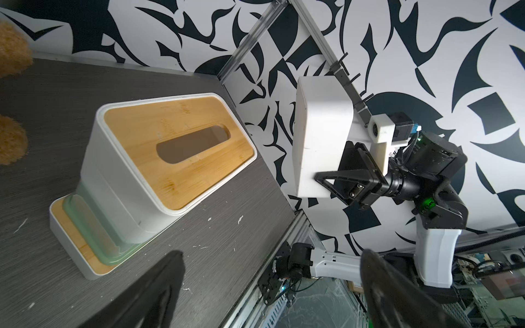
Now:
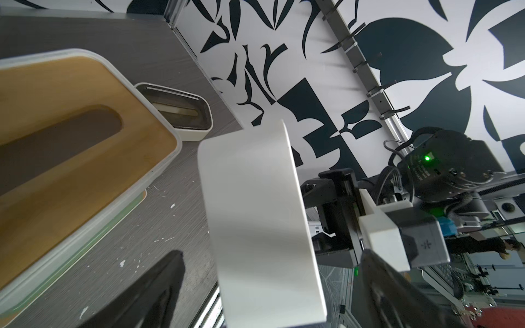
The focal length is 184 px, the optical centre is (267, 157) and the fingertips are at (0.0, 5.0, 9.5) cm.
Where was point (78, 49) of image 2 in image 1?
[212, 93]
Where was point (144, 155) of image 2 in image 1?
[239, 155]
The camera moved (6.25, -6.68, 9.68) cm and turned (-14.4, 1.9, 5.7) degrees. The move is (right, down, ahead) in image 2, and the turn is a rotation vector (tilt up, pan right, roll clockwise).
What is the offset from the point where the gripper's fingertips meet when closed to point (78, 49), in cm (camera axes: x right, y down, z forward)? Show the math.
Same point in image 1: (212, 93)
Lens distortion: small
Corrected for the turn = (212, 93) rotated by (14.4, -1.9, -5.7) degrees = (188, 41)
Parallax in x = 188 - 78 = 110 px
Pixels from centre = 188 - 267 = -79 px
Depth = (focal length · move right - pixels from centre · move ahead) / parallax = (184 · 6.25 - (-79) · 9.68) / 110 = (1150 - (-764.72)) / 110 = 1914.72 / 110 = 17.4 cm
Right of the camera ≈ -18.0 cm
Down from the camera ≈ -9.6 cm
From the fingertips = (right, down, depth) - fingertips = (-18.0, -9.6, 17.4) - (0.0, 5.0, 9.5) = (-18.0, -14.6, 7.9) cm
Is that point where the fingertips would close? no
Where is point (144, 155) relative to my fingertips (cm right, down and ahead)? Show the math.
Same point in image 1: (239, 155)
Lens distortion: small
Corrected for the turn = (239, 155) rotated by (14.4, -1.9, -5.7) degrees = (229, 111)
Parallax in x = 229 - 144 = 85 px
Pixels from centre = 229 - 267 = -38 px
Depth = (focal length · move right - pixels from centre · move ahead) / parallax = (184 · 6.25 - (-38) · 9.68) / 85 = (1150 - (-367.84)) / 85 = 1517.84 / 85 = 17.9 cm
Right of the camera = (x - centre x) · depth / focal length = (144 - 267) · 17.9 / 184 = -12.0 cm
Down from the camera = (y - centre y) · depth / focal length = (155 - 157) · 17.9 / 184 = -0.2 cm
From the fingertips = (right, down, depth) - fingertips = (-12.0, -0.2, 17.9) - (0.0, 5.0, 9.5) = (-12.0, -5.2, 8.4) cm
Is that point where the fingertips would close? no
